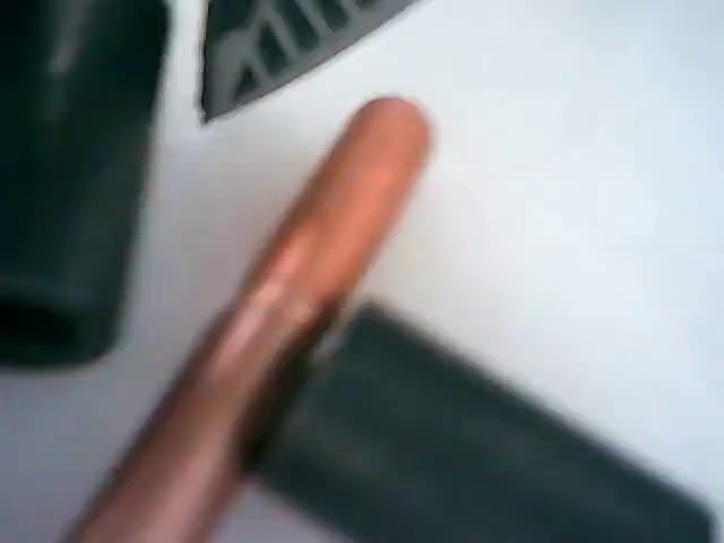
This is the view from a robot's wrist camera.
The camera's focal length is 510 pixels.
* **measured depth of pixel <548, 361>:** 162 millimeters
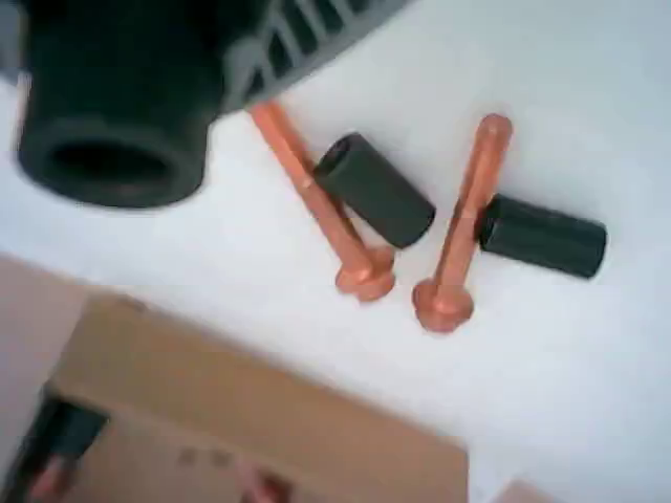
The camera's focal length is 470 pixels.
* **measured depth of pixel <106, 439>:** 229 millimeters
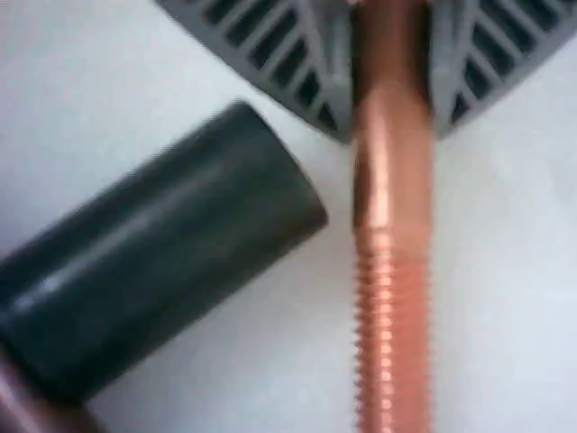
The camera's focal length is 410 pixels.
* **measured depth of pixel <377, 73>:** 84 millimeters
